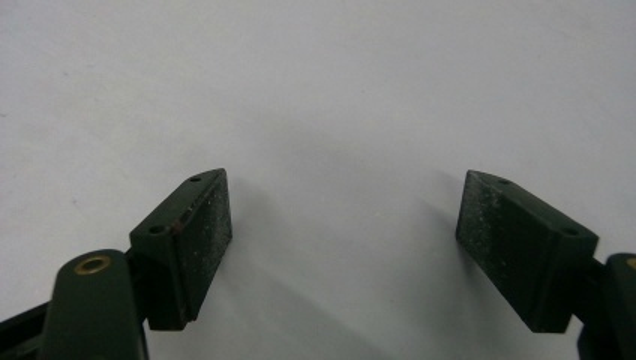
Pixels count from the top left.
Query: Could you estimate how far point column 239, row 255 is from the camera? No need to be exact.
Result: The picture puts point column 239, row 255 at a depth of 100 mm.
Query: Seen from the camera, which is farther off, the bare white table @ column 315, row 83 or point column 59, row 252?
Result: Of the bare white table @ column 315, row 83 and point column 59, row 252, the camera is farther from the bare white table @ column 315, row 83.
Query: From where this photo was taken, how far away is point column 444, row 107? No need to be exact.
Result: Relative to the camera, point column 444, row 107 sits at a depth of 128 mm.
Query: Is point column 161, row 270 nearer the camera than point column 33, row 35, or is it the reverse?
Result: From the camera's viewpoint, the closer of point column 161, row 270 and point column 33, row 35 is point column 161, row 270.
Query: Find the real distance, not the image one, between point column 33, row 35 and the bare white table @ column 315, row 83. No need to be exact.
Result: The distance of point column 33, row 35 from the bare white table @ column 315, row 83 is about 126 mm.
